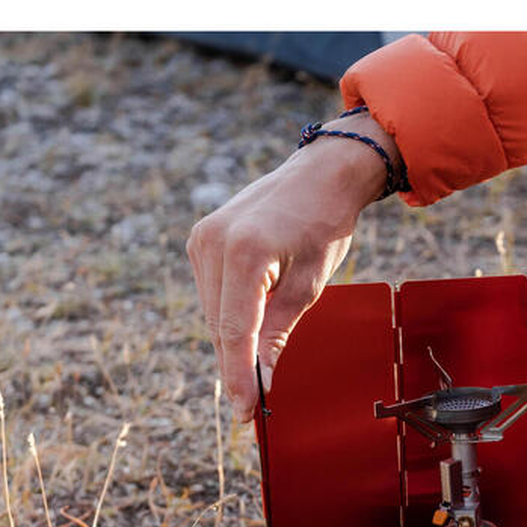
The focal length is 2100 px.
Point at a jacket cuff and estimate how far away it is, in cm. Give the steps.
Position in the image: (417, 114)
Opposite edges: (376, 50), (476, 181)
Size in pixels = sqrt((476 - 376)^2 + (181 - 50)^2) = 165 px
Actual size: about 10.6 cm
Depth = focal length * actual size / size in pixels = 2100 * 10.6 / 165 = 134.9 cm
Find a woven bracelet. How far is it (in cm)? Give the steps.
Position in the image: (322, 132)
Opposite edges: (311, 123), (409, 187)
Size in pixels = sqrt((409 - 311)^2 + (187 - 123)^2) = 117 px
Actual size: about 7.7 cm
Depth = focal length * actual size / size in pixels = 2100 * 7.7 / 117 = 138.2 cm
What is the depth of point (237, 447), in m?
1.865
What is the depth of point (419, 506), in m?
1.484
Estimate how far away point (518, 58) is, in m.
1.344
